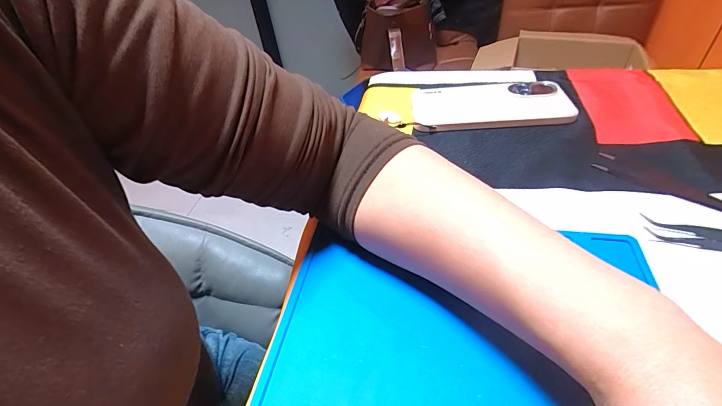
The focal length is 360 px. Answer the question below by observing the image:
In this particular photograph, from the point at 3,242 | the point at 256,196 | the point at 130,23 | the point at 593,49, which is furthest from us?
the point at 593,49

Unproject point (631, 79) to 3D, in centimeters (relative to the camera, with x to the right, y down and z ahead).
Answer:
(29.7, -13.6, 40.1)

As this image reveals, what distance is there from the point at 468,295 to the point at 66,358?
0.183m

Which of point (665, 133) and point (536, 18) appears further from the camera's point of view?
point (536, 18)

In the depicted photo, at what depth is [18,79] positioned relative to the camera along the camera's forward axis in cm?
12.8

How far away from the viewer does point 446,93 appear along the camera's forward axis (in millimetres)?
423

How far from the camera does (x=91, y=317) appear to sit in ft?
0.493

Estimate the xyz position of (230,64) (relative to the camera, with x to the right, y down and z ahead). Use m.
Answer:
(-0.066, -0.070, 0.184)

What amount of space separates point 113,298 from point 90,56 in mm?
100

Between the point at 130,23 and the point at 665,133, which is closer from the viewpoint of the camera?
the point at 130,23

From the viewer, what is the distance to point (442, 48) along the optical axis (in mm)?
1249

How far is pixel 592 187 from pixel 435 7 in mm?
1076

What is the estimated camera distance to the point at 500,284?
17.1cm

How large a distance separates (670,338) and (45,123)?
0.248 meters

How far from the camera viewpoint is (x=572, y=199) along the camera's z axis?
0.299 metres

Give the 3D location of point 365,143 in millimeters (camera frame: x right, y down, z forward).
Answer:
(3, -39, 240)

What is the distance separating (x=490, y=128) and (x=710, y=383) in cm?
28.5

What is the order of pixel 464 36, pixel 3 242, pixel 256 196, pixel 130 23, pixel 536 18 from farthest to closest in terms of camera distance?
1. pixel 464 36
2. pixel 536 18
3. pixel 256 196
4. pixel 130 23
5. pixel 3 242

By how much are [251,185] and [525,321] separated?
163 mm

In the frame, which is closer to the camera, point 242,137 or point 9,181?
point 9,181

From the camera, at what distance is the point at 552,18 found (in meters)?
1.045

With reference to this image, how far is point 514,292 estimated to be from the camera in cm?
16.6

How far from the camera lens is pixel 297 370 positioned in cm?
20.9
